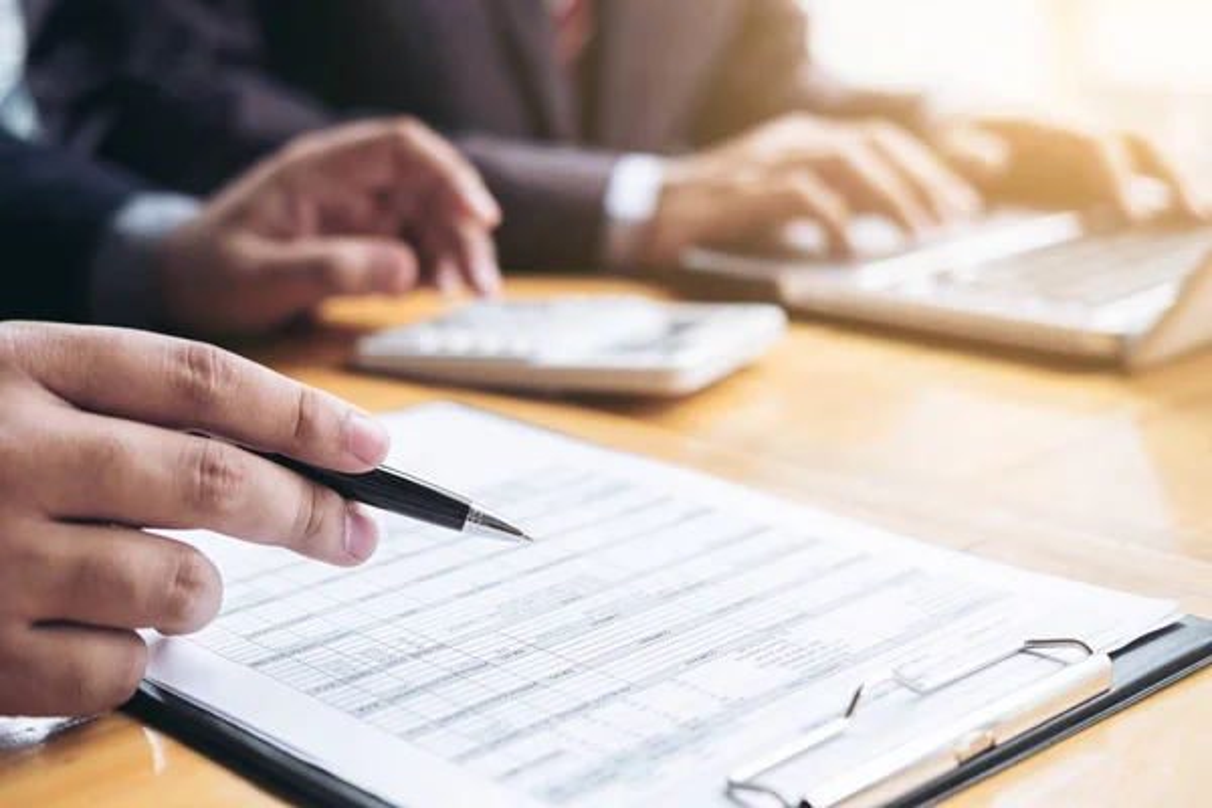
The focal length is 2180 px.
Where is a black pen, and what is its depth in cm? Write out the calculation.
Pixel: (409, 499)
Endpoints: (253, 453), (532, 540)
Span in pixels = √((532 − 253)² + (540 − 453)²) = 292 px
Real span ≈ 8.6 cm
Depth = focal length × real span / span in pixels = 2180 × 8.6 / 292 = 64.2 cm
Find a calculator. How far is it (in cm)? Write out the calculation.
Pixel: (580, 344)
Endpoints: (354, 352), (778, 340)
Span in pixels = √((778 − 354)² + (352 − 340)²) = 424 px
Real span ≈ 17.0 cm
Depth = focal length × real span / span in pixels = 2180 × 17.0 / 424 = 87.4 cm
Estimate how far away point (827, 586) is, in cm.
67.0
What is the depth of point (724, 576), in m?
0.676
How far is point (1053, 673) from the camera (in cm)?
62.4
